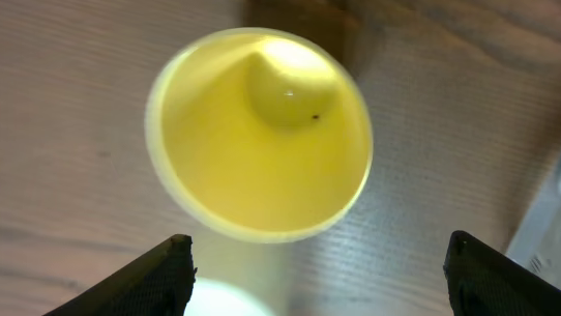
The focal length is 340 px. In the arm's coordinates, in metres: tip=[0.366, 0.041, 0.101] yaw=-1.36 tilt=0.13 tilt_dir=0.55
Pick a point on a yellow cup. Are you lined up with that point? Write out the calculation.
Yellow cup: at (260, 125)
Going straight down, the gripper lands at: (318, 137)
Offset right in the picture ≈ -0.034 m
Offset up in the picture ≈ 0.002 m
Picture right, in the arm's axes = (cos(yaw), sin(yaw)) = (cos(-1.36), sin(-1.36)) = (0.209, -0.978)
Picture up, in the arm's axes = (-sin(yaw), cos(yaw)) = (0.978, 0.209)
Move = offset right × picture right + offset up × picture up = -0.034 × (0.209, -0.978) + 0.002 × (0.978, 0.209) = (-0.005, 0.034) m
Target = tip + move = (0.366, 0.041) + (-0.005, 0.034) = (0.361, 0.075) m
Distance to move = √((-0.005)² + 0.034²) = 0.034 m
Lined up (within 0.02 m)? 0.034 ≥ 0.02, so no
